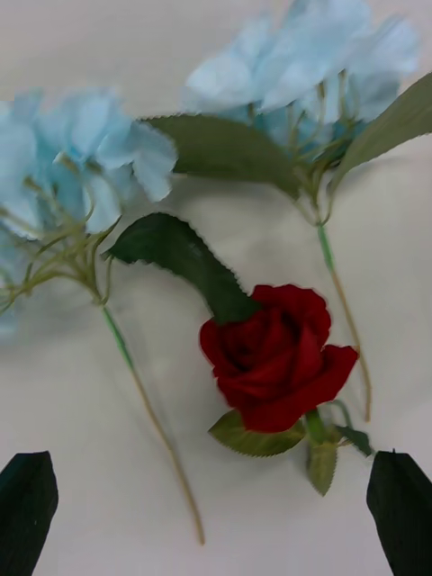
More than 700 mm between the camera and the point at (346, 198)? True or false?

False

How far back from the lens is the red rose located at (278, 355)?

Approx. 192 mm

Is the point at (197, 307) or is the point at (247, 311) the farther one from the camera?

The point at (197, 307)

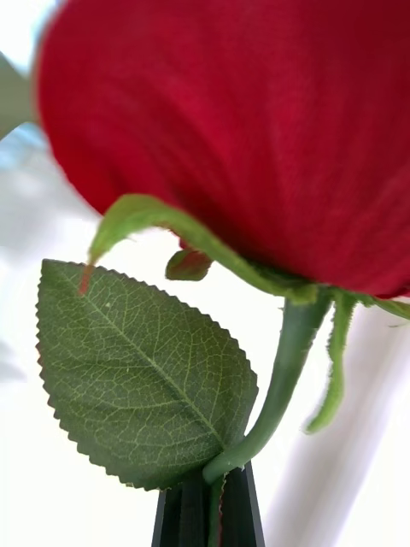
More than 120 mm between the camera and the point at (21, 496)? True or false?

True

How far back from the lens is the point at (371, 501)?

Approx. 207 mm

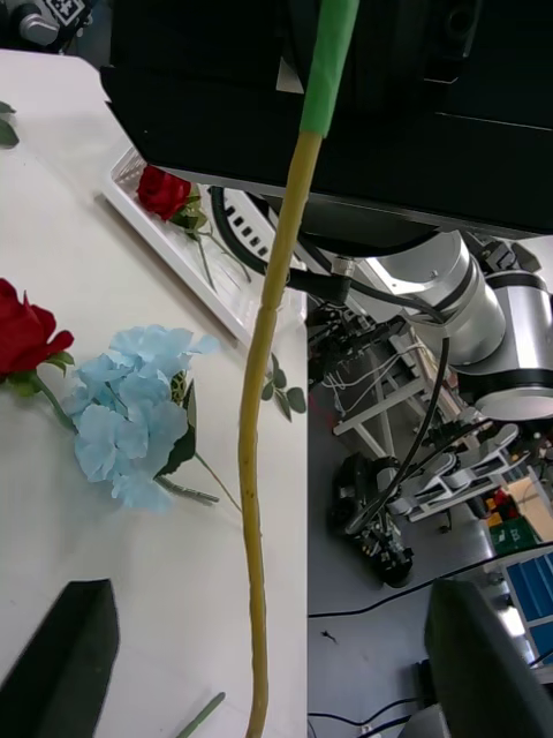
More than 400 mm between the camera and the red flower located at (165, 190)? True or false?

True

How far back from the lens is the point at (21, 19)?

Approx. 1856 mm

